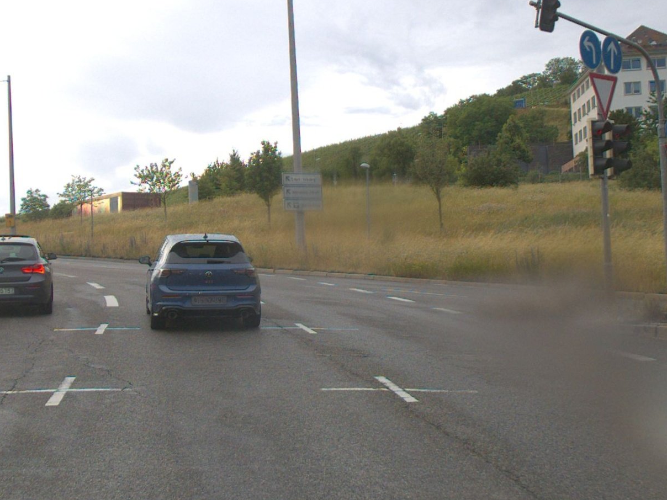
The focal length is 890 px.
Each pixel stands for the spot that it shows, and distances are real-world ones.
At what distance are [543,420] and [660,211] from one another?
132 feet

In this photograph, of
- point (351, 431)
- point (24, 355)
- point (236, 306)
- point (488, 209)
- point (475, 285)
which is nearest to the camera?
point (351, 431)

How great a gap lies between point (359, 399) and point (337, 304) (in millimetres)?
10659

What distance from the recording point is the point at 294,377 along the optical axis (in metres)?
9.45

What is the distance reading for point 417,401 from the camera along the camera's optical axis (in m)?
8.17

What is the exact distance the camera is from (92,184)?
74.9 metres

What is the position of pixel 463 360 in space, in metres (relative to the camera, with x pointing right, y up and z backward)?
(1.53, -1.24, -10.70)

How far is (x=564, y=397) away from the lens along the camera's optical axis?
8385 mm

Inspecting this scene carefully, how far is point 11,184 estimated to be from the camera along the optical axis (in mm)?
62126

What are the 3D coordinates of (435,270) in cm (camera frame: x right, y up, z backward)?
(318, -59, -2833)

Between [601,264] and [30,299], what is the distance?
15798mm

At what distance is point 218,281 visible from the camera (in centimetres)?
1305

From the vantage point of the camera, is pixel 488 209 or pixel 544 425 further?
pixel 488 209

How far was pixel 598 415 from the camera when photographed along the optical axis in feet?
24.4

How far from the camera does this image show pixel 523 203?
54.8 metres

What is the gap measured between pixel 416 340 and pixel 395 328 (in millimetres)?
1823

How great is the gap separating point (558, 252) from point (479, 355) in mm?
17900

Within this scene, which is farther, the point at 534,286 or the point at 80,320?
the point at 534,286

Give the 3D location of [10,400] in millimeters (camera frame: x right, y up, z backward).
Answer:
(-3103, -1386, -8408)

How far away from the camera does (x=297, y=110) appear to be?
3679cm

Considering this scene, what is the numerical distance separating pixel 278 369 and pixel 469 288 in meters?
16.1

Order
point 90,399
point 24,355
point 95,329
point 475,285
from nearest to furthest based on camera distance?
1. point 90,399
2. point 24,355
3. point 95,329
4. point 475,285

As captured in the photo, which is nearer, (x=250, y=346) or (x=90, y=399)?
(x=90, y=399)
